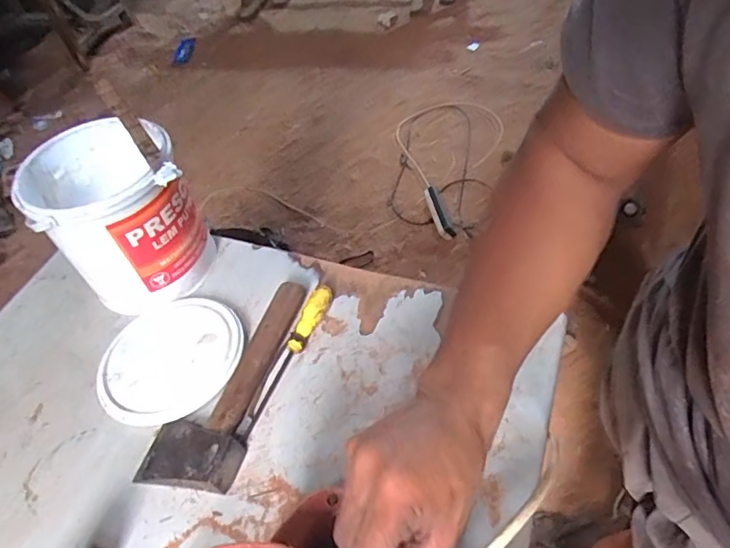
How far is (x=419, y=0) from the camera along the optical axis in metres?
2.356

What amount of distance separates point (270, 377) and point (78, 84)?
7.980 ft

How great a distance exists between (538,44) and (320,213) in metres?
1.126

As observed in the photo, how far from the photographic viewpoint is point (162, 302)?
27.68 inches

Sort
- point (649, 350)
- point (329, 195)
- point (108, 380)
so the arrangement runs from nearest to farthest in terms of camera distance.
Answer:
point (649, 350)
point (108, 380)
point (329, 195)

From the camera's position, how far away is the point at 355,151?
1954 mm

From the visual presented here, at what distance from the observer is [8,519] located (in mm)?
545

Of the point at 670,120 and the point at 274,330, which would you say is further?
the point at 274,330

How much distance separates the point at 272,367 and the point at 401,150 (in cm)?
140.3

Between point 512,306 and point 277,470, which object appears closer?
point 512,306

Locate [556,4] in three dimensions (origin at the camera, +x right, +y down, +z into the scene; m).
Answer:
(0.831, -1.168, 2.286)

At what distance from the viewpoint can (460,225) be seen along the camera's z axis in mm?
1661

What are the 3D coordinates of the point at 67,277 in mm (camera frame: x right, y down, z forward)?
(-442, 5, 783)

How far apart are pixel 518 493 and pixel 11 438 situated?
56.4 cm

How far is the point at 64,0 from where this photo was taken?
233.7 centimetres

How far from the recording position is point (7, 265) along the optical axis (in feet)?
5.776

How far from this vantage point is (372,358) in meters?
0.625

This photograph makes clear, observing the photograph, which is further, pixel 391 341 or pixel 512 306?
pixel 391 341

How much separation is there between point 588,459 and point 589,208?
3.348ft

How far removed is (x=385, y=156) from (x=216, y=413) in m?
1.456

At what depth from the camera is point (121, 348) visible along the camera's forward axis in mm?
664

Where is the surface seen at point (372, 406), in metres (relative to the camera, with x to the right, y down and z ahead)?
(0.008, 0.147, 0.584)

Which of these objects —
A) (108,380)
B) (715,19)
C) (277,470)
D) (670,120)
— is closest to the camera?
(715,19)
